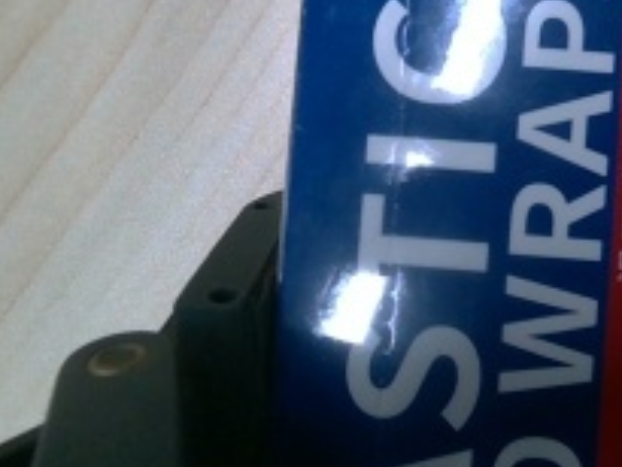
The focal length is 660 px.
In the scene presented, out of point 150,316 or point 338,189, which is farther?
point 150,316

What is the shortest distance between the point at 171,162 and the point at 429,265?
0.068m

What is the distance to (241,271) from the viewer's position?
0.261 ft

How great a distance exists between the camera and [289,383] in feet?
0.248

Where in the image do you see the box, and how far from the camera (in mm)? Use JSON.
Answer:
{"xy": [505, 207], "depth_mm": 67}

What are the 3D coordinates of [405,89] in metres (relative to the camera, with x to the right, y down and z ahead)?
(0.010, -0.015, 0.069)

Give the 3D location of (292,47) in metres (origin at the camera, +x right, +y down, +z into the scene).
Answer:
(-0.003, -0.034, 0.121)

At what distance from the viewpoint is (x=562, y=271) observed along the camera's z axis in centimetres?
6.7

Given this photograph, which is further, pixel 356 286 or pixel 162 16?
pixel 162 16

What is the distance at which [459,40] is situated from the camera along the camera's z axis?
0.218ft

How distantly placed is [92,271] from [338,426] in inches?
2.72

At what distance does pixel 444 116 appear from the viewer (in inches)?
2.68

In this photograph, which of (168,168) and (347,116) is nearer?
(347,116)

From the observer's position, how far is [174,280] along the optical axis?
12.6 cm

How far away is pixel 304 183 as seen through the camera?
7.5 cm

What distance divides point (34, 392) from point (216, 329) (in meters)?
0.071

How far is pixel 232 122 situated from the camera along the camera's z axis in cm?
12.3
